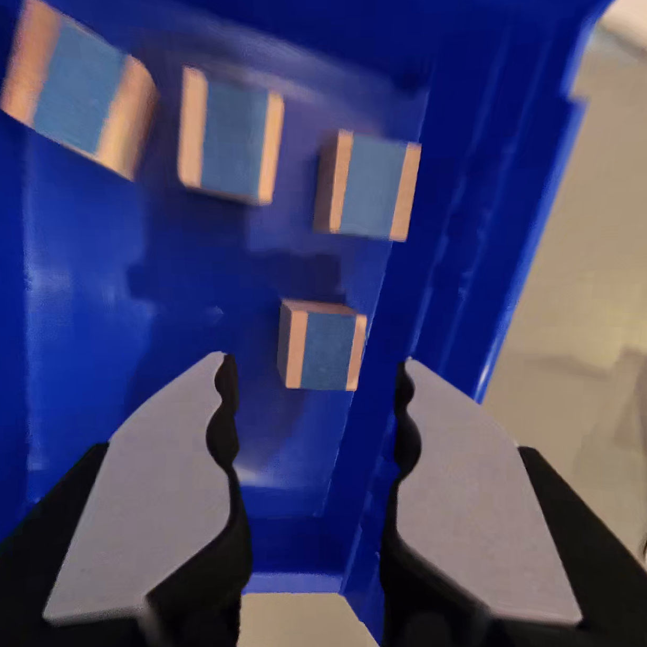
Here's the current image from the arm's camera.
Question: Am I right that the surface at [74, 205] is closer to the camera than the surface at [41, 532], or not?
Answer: No

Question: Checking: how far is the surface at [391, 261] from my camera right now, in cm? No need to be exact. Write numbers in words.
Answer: Twenty-five centimetres

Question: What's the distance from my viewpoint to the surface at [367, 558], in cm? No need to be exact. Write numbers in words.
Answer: Twenty-two centimetres

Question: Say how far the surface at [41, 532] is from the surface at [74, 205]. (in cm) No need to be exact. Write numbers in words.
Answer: Nineteen centimetres

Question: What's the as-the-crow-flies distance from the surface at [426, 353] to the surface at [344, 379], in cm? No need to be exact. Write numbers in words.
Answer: Four centimetres

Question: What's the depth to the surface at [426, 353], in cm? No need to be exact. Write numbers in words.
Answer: Twenty centimetres

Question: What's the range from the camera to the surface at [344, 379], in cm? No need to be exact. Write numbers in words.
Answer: Twenty-two centimetres

